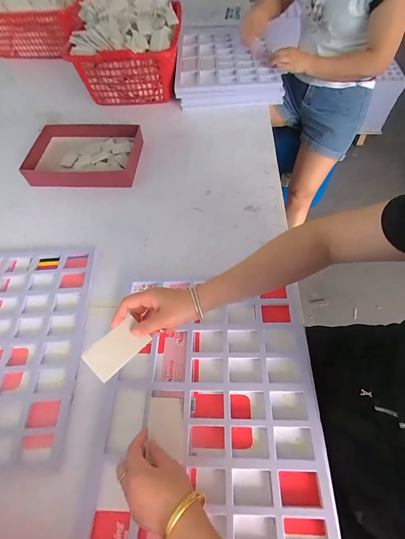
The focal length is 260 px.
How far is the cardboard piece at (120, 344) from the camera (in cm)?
38.4
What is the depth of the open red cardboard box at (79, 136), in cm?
77.1
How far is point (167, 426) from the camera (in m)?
0.409
